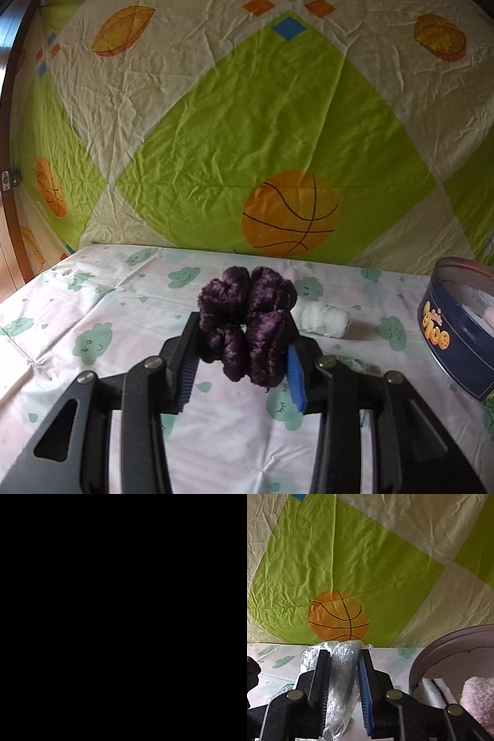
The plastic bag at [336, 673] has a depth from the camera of 119 millimeters.
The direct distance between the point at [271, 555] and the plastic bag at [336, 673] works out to 423 millimeters.
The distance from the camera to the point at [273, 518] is 390 millimeters.
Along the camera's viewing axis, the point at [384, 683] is 93 millimeters out.
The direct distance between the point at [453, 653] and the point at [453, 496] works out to 274 millimeters.
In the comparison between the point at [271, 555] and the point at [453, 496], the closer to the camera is the point at [453, 496].
